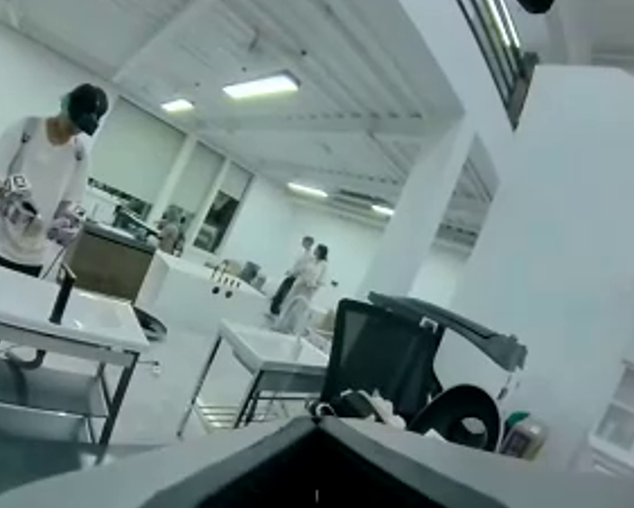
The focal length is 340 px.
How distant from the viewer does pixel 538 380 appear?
2.017 m

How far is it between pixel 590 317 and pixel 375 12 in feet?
7.673

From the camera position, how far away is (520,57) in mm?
2835

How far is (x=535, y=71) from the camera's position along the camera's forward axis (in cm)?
281.0

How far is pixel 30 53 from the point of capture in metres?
3.239

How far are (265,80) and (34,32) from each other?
3.606 m

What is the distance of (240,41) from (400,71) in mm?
1544

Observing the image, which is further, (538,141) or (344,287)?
(344,287)

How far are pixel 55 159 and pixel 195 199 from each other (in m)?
3.812

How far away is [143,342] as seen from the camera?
46.67 inches

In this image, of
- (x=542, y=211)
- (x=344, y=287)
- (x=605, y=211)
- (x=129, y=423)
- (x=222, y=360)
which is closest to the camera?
(x=129, y=423)

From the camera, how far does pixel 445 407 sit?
3.464 feet

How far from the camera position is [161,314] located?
366.9 cm

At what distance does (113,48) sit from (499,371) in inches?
215.15

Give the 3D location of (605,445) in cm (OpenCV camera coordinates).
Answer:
(152.9, 101.6, 133.6)

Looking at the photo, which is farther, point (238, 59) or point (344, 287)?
point (344, 287)

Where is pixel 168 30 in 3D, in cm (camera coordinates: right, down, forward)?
(-138.4, -209.2, 267.2)

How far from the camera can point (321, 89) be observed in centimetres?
319.6

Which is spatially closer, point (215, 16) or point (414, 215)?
point (414, 215)

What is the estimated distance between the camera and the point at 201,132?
4.774 meters

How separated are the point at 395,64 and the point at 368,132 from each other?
0.983 meters

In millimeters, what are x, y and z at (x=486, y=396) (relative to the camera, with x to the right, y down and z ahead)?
(522, 439, 941)

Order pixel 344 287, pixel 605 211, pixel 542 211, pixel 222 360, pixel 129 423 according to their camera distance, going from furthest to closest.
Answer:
pixel 344 287
pixel 222 360
pixel 542 211
pixel 605 211
pixel 129 423
